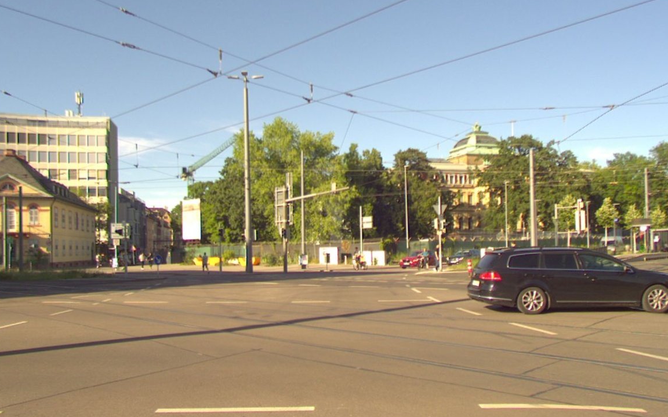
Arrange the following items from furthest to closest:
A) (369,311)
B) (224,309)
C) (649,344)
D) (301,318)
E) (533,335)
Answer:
(224,309) → (369,311) → (301,318) → (533,335) → (649,344)

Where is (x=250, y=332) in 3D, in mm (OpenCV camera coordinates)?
(-1632, 2349, 11131)

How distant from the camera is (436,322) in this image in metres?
12.0

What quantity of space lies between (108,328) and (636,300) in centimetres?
1136

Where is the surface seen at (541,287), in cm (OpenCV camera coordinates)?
(449, 168, 1279)

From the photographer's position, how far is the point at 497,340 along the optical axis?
375 inches

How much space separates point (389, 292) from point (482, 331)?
30.5 ft

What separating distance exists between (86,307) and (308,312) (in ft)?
24.6

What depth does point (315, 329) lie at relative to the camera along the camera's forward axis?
443 inches

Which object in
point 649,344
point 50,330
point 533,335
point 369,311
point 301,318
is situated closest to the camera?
point 649,344

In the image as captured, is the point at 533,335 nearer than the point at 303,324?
Yes

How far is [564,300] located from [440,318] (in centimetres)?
265

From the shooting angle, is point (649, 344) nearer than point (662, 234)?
Yes

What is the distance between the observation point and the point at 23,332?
448 inches

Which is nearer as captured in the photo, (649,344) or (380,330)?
(649,344)

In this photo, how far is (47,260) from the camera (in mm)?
70926

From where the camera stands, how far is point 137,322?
13.1 meters

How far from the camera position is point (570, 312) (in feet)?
42.8

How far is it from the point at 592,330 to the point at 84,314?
12.2 meters

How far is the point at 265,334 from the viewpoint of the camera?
10.8m

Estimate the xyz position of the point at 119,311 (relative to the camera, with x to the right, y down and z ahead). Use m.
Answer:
(-6.12, 2.85, 16.05)

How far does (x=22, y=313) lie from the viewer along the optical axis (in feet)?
51.5

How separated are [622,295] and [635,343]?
13.9ft
